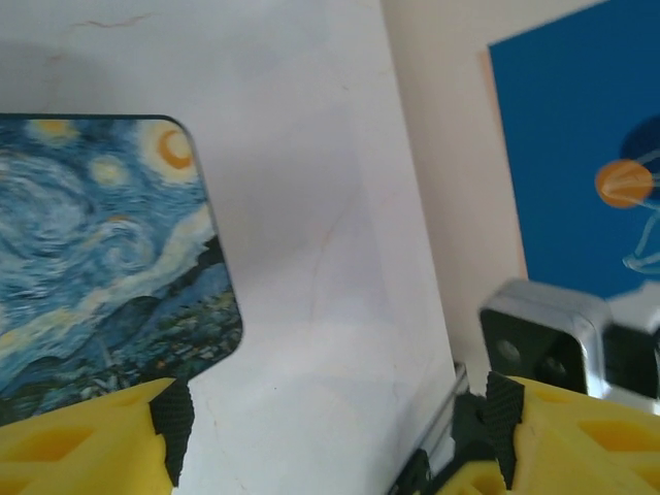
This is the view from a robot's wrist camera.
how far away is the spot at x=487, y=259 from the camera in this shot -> About 647 mm from the camera.
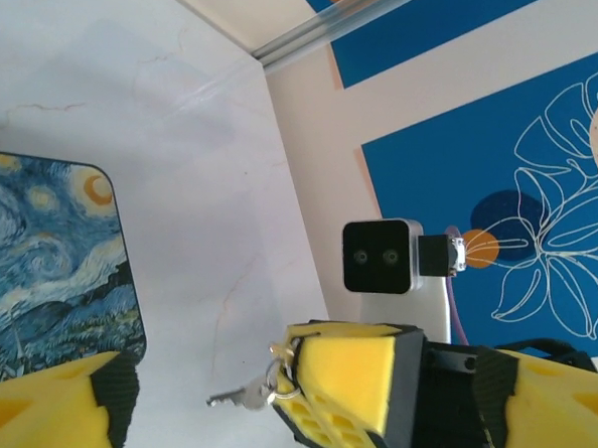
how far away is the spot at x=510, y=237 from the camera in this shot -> About 611 mm from the camera.
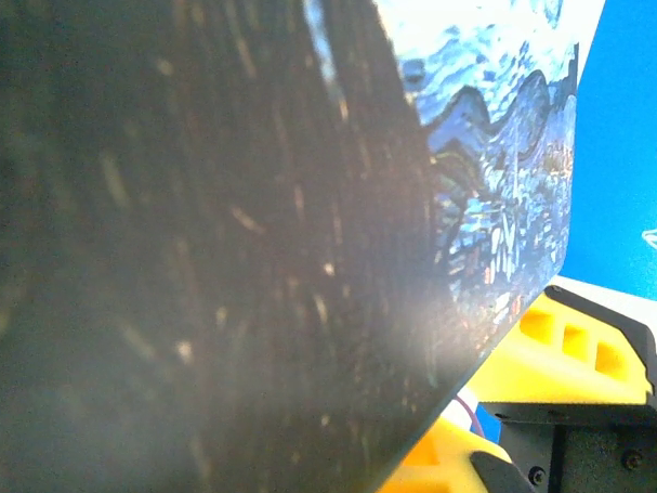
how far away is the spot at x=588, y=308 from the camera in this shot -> About 128 mm from the camera.
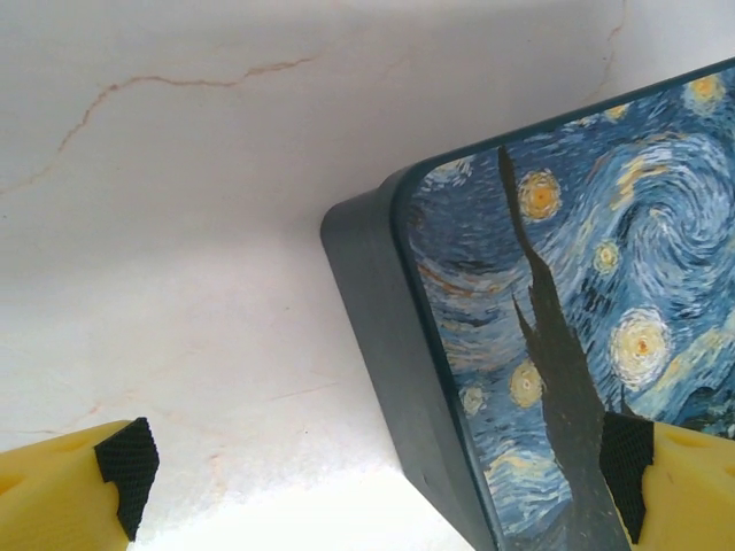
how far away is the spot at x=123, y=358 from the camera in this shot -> About 149 mm from the camera.
